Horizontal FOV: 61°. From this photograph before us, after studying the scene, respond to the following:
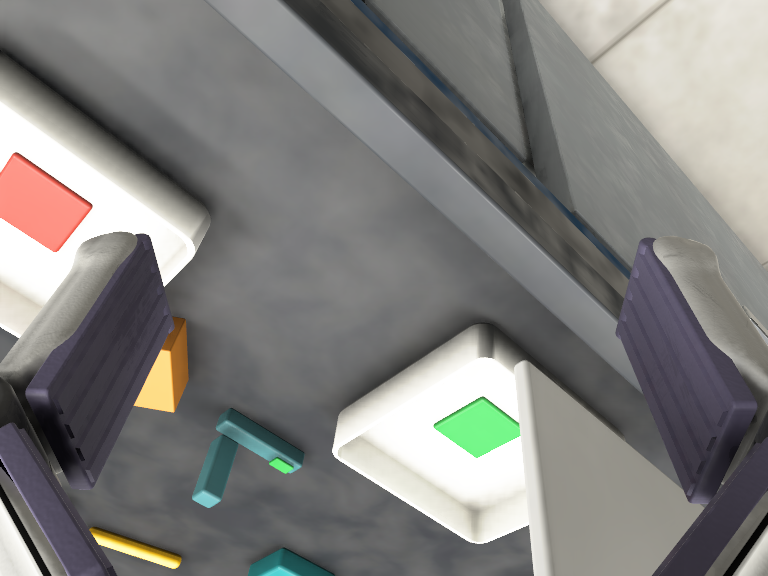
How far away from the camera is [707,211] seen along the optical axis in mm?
1013

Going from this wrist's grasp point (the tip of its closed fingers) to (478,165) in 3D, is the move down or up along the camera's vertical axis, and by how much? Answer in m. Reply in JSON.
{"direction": "up", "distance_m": 0.051}

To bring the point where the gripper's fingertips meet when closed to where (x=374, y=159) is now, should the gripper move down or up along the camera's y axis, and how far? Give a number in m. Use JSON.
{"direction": "up", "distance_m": 0.055}

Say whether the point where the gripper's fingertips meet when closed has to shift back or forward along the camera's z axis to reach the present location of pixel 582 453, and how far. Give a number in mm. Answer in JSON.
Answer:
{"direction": "forward", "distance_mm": 68}

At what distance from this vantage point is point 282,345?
1.190ft

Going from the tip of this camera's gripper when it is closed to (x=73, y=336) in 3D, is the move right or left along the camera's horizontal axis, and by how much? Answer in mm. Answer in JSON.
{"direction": "left", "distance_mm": 52}

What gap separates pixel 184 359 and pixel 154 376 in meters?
0.02

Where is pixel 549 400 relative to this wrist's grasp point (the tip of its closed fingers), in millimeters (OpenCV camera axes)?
(51, 37, 72)

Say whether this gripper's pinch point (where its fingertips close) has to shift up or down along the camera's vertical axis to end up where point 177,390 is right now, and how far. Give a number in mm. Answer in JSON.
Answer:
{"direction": "down", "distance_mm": 58}

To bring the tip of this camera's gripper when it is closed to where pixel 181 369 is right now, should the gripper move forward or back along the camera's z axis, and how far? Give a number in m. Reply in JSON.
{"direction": "forward", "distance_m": 0.229}

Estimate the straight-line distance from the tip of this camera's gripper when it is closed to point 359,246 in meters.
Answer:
0.18

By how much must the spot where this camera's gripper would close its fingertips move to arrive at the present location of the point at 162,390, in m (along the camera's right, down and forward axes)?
(-0.122, 0.057, 0.219)

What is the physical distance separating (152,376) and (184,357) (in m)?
0.02

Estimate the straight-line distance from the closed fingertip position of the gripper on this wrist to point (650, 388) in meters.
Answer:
0.05

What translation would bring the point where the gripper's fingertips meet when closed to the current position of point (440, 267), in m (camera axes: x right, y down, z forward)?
(0.026, -0.009, 0.183)

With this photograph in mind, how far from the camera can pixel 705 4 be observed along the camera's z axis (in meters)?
1.06

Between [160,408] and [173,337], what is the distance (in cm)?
4.9

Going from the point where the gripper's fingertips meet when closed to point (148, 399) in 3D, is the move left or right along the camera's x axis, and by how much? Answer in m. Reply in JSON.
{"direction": "left", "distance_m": 0.132}

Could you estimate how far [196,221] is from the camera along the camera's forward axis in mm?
293

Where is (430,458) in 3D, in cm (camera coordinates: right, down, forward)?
(2.9, 10.7, 41.1)
